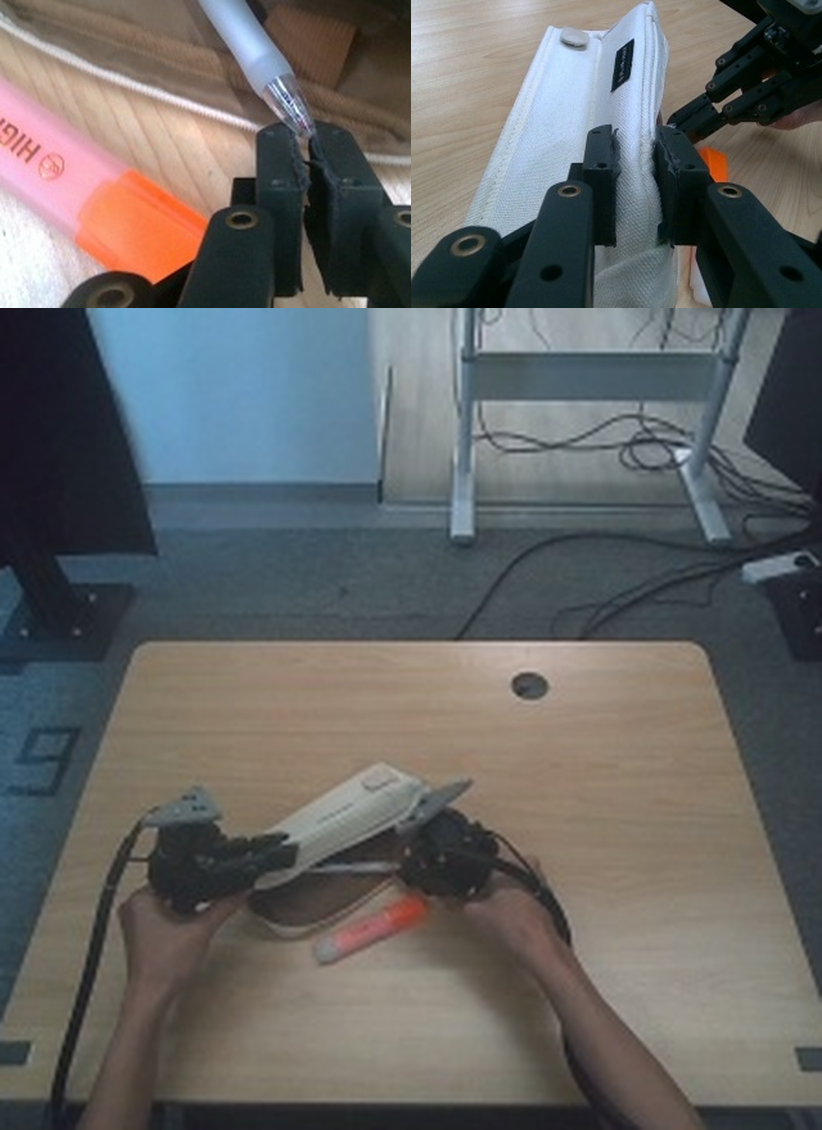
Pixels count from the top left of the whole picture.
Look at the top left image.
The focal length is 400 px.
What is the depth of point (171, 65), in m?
0.12
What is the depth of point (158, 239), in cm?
9.9
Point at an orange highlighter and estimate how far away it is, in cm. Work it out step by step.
Pixel: (15, 154)
Edge pixels: (20, 197), (68, 127)
Apparent size = sqrt((68 - 20)^2 + (197 - 127)^2) = 85 px
True size: about 2.3 cm
Depth = focal length * true size / apparent size = 400 * 2.3 / 85 = 10.8 cm
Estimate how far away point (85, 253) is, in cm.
11.2
